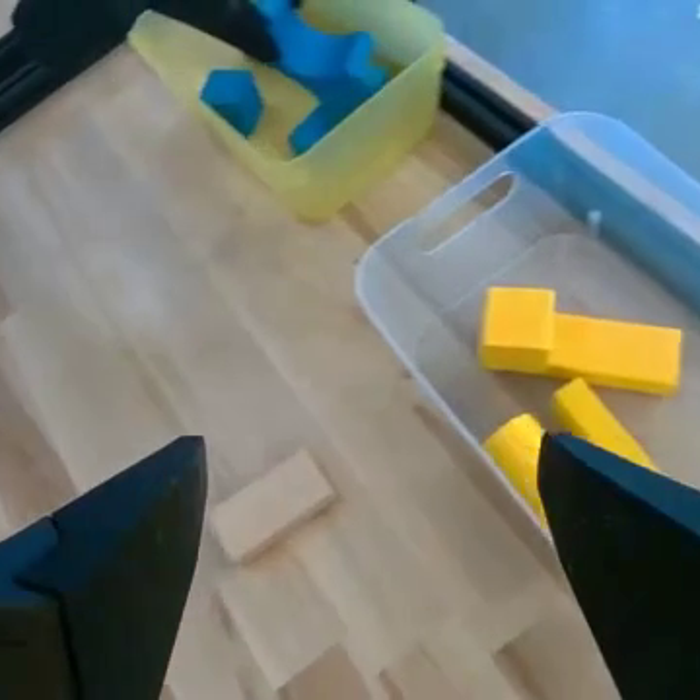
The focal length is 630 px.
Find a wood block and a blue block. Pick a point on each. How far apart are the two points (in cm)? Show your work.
Wood block: pixel (288, 494), depth ~ 31.8 cm
Blue block: pixel (232, 94), depth ~ 41.8 cm
Gap in the image plane ~ 24.7 cm
Depth gap = 41.8 - 31.8 = 10.0 cm
Distance = sqrt(gap in the image plane**2 + depth gap**2) = sqrt(24.7**2 + 10.0**2) = 26.6 cm
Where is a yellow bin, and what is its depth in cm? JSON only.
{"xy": [321, 177], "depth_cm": 36.3}
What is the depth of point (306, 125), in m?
0.412
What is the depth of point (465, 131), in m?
0.401
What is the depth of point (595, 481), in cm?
8.7
